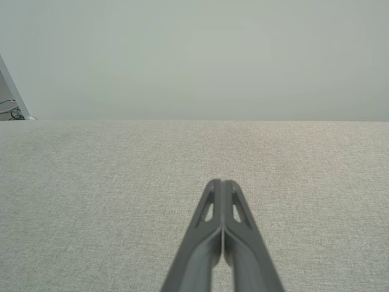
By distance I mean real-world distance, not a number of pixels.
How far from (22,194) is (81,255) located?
14.7cm

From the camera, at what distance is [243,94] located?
68.4cm

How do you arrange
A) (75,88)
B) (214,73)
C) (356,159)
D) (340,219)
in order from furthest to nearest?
(75,88)
(214,73)
(356,159)
(340,219)

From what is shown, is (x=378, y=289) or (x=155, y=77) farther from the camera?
(x=155, y=77)

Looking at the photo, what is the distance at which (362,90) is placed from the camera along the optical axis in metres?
0.609

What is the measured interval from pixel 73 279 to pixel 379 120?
0.723 meters

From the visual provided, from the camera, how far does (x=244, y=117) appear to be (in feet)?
2.360

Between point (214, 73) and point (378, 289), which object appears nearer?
point (378, 289)

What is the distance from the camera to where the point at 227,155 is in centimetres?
38.4

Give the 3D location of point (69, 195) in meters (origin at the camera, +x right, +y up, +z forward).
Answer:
(-0.156, -0.063, 0.339)

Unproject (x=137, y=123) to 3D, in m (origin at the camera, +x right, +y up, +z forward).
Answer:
(-0.108, 0.042, 0.518)

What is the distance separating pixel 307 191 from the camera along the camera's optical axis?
12.08 inches

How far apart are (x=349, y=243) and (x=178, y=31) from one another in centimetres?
56.5

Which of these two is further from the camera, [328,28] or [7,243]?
[328,28]

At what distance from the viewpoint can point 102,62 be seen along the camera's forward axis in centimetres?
72.7

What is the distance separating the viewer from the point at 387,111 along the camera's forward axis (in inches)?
24.56

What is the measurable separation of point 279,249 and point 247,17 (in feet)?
1.665

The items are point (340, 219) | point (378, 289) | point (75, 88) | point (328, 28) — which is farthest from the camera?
point (75, 88)

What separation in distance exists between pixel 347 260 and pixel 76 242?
0.885 feet

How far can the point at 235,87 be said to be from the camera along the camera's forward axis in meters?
0.678

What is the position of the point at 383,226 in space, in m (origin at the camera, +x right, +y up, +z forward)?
(0.196, -0.083, 0.255)

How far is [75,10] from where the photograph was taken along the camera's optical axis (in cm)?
66.6

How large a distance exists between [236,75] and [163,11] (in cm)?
22.0
